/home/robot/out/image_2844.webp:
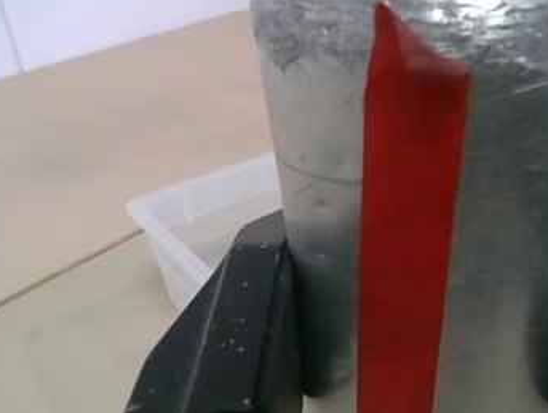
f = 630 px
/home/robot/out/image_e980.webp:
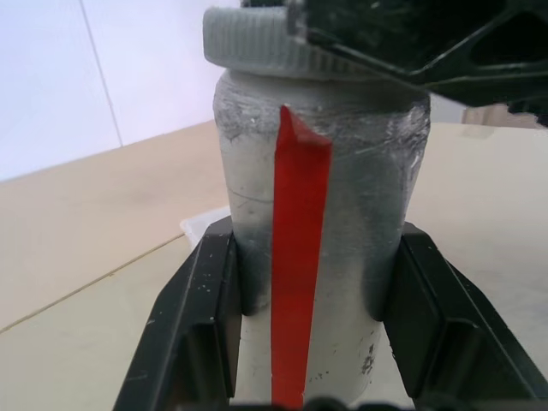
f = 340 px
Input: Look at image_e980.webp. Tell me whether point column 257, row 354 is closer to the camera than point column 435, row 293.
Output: No.
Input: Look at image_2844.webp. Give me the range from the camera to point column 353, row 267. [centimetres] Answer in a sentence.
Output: Measured from the camera, point column 353, row 267 is 7.0 cm away.
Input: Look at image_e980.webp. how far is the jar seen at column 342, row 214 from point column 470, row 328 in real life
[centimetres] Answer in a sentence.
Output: The segment joining point column 470, row 328 and the jar seen at column 342, row 214 has a length of 3.1 cm.
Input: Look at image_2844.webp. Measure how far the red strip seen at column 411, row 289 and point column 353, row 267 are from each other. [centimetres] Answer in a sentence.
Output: The 3D distance between the red strip seen at column 411, row 289 and point column 353, row 267 comes to 0.9 cm.
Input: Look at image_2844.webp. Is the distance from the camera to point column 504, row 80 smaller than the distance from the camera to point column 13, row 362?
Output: Yes.
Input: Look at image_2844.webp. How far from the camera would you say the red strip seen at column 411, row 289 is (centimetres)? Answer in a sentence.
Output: The camera sees the red strip seen at column 411, row 289 at a depth of 6.3 cm.
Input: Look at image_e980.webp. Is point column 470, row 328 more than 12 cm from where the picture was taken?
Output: No.
